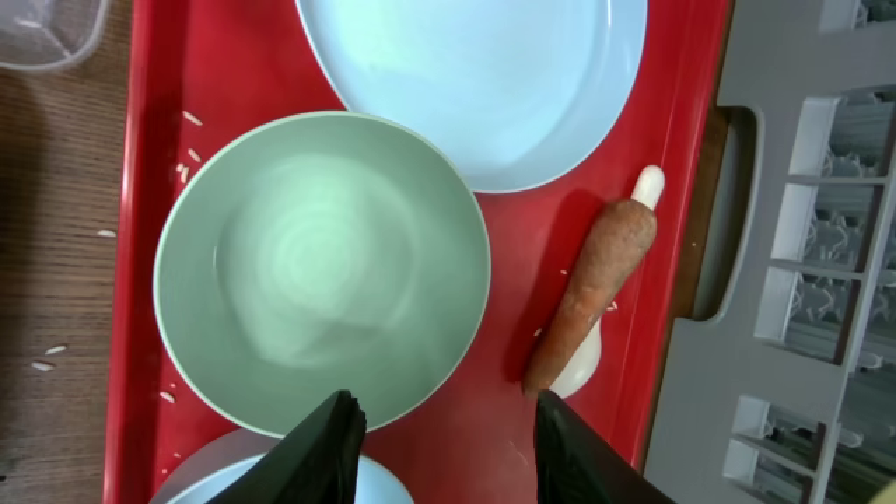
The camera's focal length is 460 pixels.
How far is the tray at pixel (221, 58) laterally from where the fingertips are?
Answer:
8.7 centimetres to the left
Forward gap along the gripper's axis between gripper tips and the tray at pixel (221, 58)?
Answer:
Around 11.9 centimetres
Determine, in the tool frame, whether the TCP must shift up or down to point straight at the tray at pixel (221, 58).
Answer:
Up
